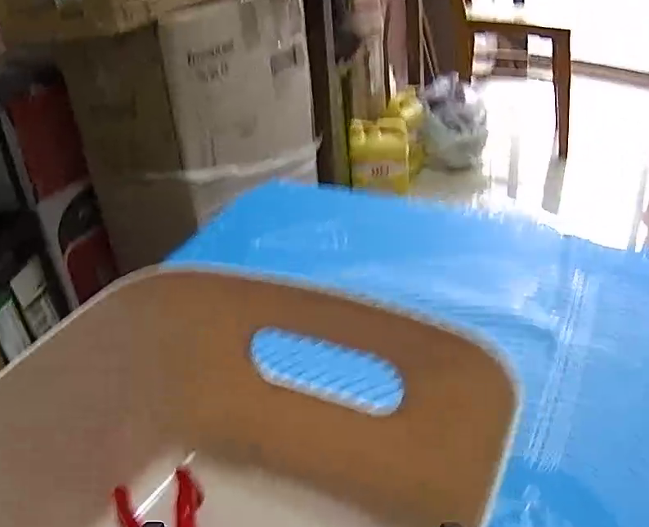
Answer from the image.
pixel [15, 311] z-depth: 103.1 cm.
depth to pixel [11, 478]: 24.2 cm.
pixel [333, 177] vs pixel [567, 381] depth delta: 102.4 cm.
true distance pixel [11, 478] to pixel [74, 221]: 94.4 cm.
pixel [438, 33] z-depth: 189.5 cm.
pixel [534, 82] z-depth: 233.6 cm.
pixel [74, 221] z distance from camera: 110.7 cm.
